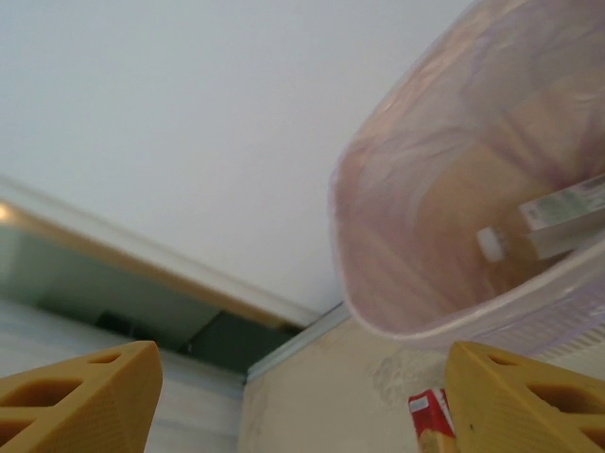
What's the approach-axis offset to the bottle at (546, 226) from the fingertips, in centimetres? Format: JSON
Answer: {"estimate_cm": 26.6}
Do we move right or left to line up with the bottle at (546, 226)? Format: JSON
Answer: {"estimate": "right"}
